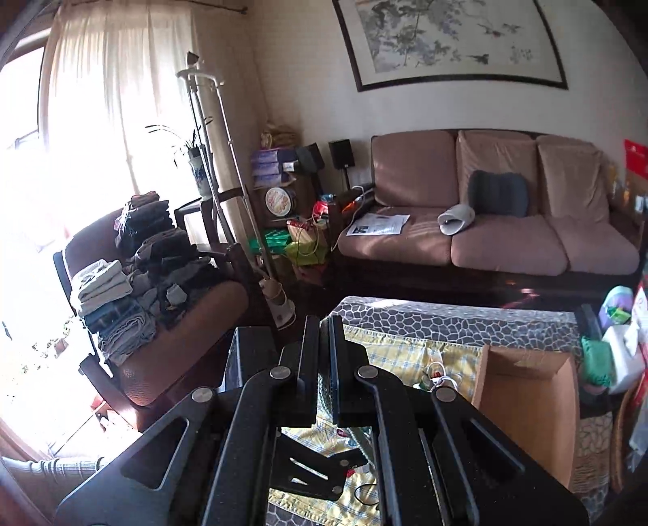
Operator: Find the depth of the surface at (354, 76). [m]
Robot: 1.55 m
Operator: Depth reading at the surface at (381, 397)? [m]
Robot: 0.07 m
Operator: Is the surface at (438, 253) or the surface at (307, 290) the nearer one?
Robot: the surface at (438, 253)
